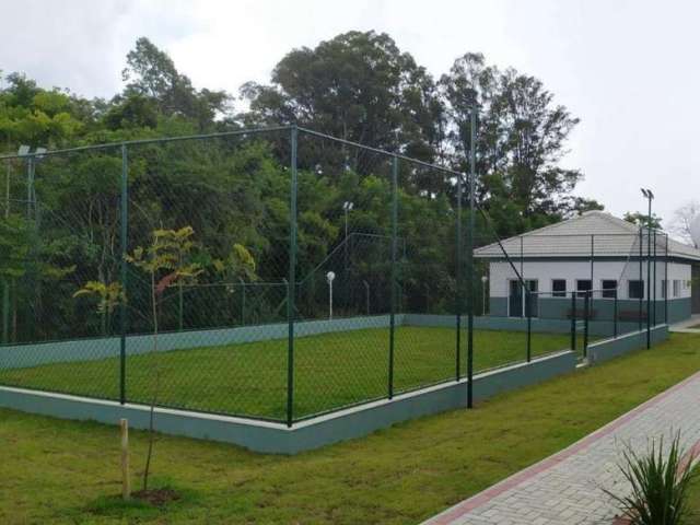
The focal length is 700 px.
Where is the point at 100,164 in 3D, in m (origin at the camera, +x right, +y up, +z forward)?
(-4.85, 1.90, 13.66)

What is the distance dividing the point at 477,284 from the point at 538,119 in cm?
2648

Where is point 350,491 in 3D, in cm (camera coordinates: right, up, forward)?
(0, -169, 519)

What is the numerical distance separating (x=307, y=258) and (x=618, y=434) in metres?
11.5

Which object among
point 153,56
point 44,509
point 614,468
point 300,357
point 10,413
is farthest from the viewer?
point 153,56

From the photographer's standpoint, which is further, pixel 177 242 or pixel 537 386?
pixel 537 386

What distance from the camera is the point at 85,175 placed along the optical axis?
520 inches

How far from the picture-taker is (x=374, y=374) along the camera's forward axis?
36.7ft

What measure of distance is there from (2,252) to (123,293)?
5.61 meters

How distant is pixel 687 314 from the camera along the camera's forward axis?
2727cm

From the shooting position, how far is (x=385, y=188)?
18.1 meters

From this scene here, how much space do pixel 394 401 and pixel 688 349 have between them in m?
11.2

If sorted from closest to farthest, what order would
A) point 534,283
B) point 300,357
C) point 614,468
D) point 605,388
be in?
point 614,468 → point 605,388 → point 300,357 → point 534,283

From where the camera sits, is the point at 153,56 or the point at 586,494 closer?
the point at 586,494

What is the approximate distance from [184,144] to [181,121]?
6.34 m

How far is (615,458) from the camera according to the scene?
20.1ft

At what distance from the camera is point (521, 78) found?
44.9m

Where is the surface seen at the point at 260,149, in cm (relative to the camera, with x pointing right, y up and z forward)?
(-239, 304, 1892)

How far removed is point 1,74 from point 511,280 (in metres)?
16.1

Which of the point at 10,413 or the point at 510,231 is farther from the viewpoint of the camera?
the point at 510,231

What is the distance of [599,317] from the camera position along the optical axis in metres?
21.8

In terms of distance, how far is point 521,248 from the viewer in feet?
74.6

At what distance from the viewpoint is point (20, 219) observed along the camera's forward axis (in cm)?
1084
